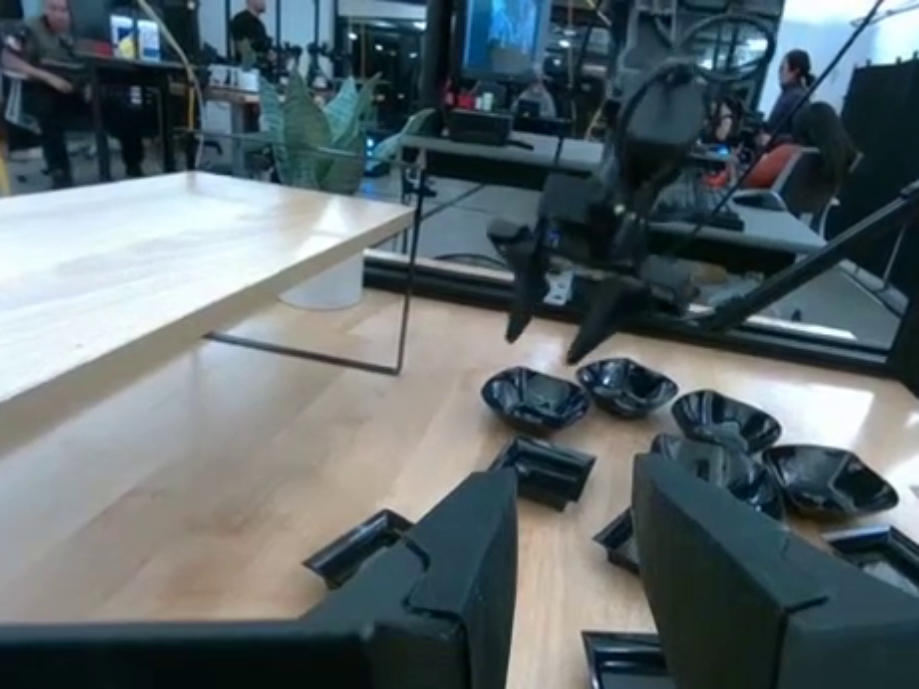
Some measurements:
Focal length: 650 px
Q: Would moving the gripper 0.2 m in its pointing direction leave it still before the black plate at x=539, y=405?
A: yep
Q: Up-down offset from the TCP line to the glossy black dish at x=876, y=548, per the wrist camera in meters?
A: 0.189 m down
Q: For alignment with the glossy black dish at x=876, y=548, what lateral step should the arm take in meters?
A: 0.219 m right
Q: How far does the TCP still need to travel forward to reach the level of the glossy black dish at x=876, y=548 in meters?
A: 0.242 m
